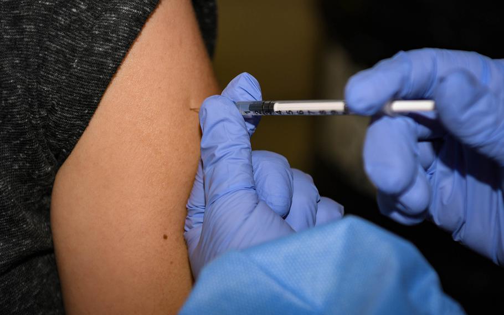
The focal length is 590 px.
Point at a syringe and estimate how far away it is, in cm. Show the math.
Pixel: (324, 106)
Edge pixels: (238, 108), (434, 106)
Size in the image = √((434 − 238)² + (108 − 106)²) = 196 px
Real size ≈ 10.4 cm
Depth = focal length × real size ÷ size in the image = 590 × 10.4 ÷ 196 = 31.3 cm
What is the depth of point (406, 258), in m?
0.266
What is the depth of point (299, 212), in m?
0.349
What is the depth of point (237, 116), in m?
0.343
